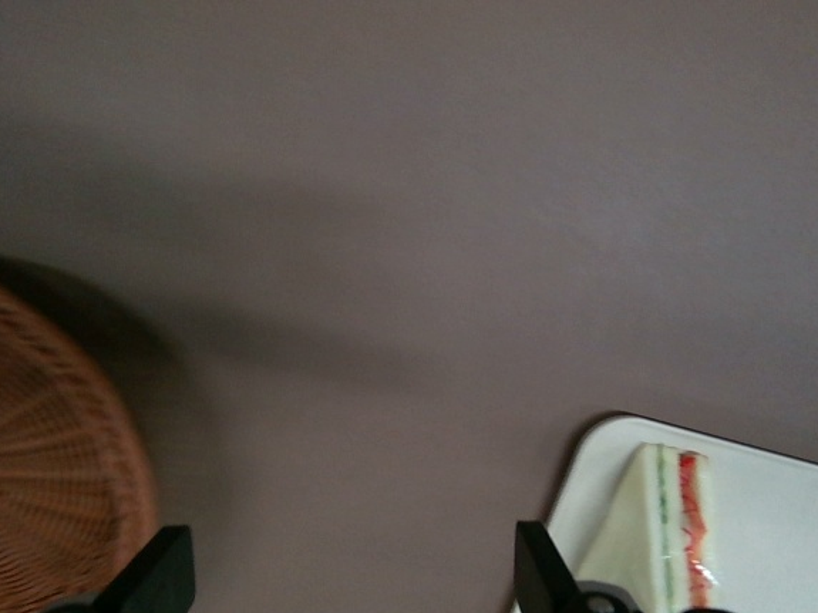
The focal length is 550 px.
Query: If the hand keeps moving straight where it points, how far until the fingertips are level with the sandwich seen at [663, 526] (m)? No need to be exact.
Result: 0.18 meters
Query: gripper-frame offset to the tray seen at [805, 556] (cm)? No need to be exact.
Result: Right 30 centimeters; down 14 centimeters; forward 22 centimeters
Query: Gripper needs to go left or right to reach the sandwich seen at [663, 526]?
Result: Right
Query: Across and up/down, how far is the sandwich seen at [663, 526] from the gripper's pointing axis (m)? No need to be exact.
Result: Right 0.17 meters; down 0.10 meters
